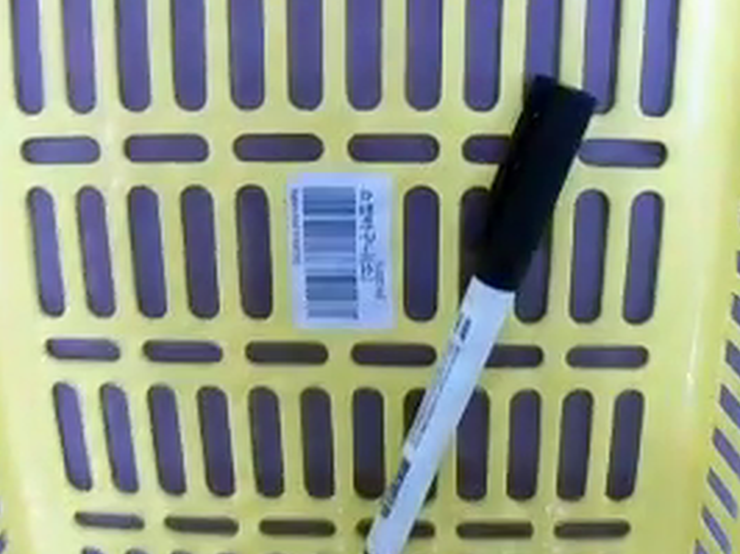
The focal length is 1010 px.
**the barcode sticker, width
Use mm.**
25mm

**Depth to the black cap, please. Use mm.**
220mm

